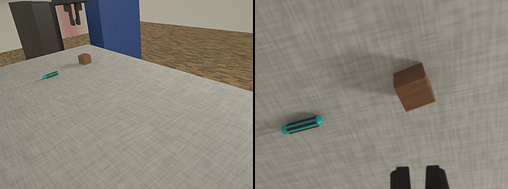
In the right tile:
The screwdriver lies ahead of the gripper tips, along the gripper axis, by 4.9 in.
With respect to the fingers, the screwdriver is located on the left.
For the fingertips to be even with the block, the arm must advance 4.1 in.
